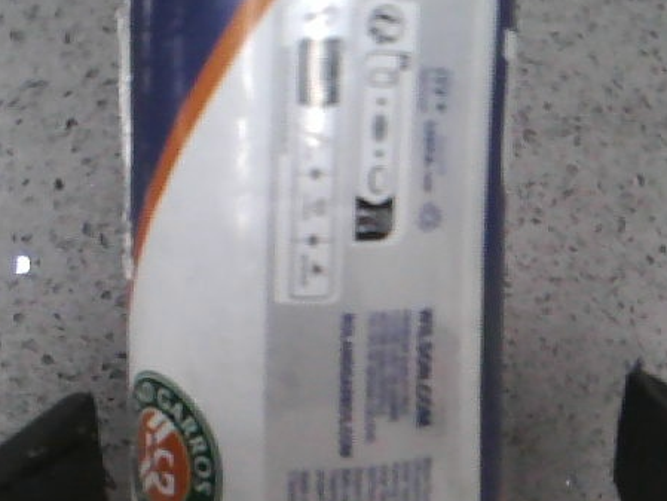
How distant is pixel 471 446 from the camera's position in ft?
0.34

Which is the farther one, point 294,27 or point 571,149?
point 571,149

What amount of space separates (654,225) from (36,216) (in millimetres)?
169

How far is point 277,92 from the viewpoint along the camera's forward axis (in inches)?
3.46

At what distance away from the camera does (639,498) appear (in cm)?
10.6

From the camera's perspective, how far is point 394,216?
0.305 feet

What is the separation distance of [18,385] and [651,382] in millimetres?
131

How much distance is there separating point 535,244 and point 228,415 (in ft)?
0.43

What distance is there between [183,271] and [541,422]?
14.7 centimetres

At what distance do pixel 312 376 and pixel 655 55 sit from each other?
0.17 metres

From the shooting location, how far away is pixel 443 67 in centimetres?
9.4

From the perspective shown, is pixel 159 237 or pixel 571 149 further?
pixel 571 149

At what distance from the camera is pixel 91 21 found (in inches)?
6.42

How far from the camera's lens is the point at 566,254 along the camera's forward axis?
0.21 metres

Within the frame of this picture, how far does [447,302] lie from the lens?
9.8cm

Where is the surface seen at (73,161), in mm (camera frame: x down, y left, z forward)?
(-20, 58, 165)

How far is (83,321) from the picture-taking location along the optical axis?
16.9 centimetres

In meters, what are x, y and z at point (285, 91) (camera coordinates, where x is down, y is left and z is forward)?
(-0.019, 0.006, 0.088)

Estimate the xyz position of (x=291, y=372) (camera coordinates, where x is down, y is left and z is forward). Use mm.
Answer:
(15, 5, 92)

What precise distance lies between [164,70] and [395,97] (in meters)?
0.03
